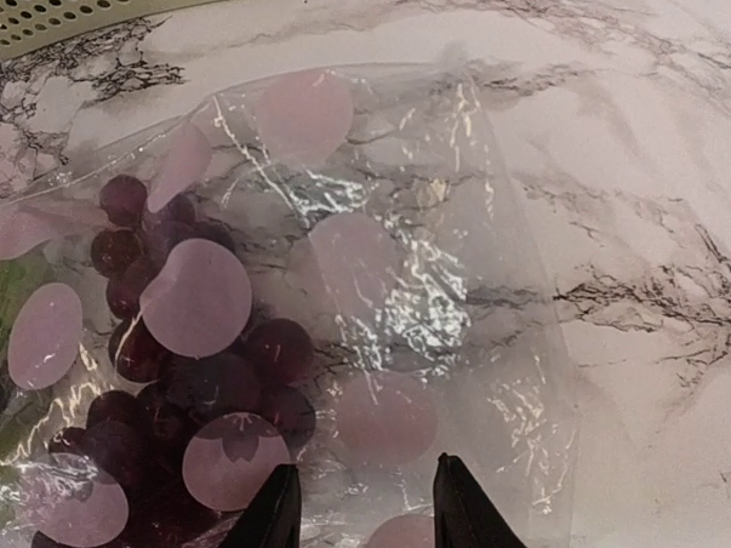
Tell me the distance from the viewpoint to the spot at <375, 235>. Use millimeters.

Maybe 157 mm.

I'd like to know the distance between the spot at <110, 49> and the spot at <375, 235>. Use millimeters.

I'd say 204 mm.

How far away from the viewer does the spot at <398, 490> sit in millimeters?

Looks like 140 mm.

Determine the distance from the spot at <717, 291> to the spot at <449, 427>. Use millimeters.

It comes to 134 mm.

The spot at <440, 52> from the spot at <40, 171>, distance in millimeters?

Around 227 mm.

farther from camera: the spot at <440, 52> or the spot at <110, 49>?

the spot at <110, 49>

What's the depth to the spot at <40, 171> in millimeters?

The spot at <40, 171> sits about 186 mm away.

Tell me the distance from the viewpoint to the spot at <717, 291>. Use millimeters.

About 139 mm.

